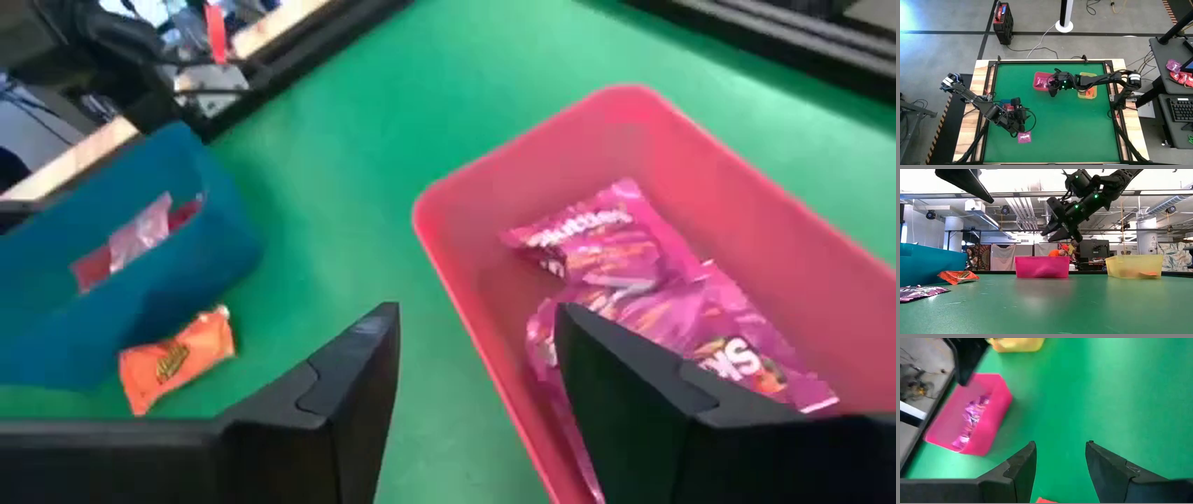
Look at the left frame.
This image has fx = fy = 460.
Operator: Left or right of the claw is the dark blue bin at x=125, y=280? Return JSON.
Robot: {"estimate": "left"}
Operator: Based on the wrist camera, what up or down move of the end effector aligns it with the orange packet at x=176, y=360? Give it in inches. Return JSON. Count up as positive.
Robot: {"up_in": -4.3}
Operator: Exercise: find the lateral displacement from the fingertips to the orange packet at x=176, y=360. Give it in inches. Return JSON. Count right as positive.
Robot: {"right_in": -7.0}
